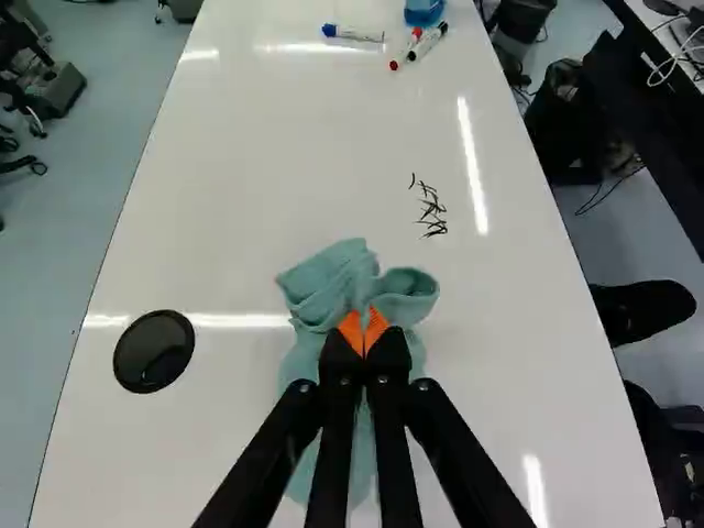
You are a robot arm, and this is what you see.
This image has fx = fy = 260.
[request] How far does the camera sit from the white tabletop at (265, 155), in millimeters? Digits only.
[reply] 391
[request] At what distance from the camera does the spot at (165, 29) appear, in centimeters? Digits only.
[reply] 187.6
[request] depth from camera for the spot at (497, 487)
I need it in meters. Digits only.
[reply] 0.083
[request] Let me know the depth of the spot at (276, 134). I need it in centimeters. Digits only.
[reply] 40.7
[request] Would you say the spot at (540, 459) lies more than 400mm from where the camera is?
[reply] No
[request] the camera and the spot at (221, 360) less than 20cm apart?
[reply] No
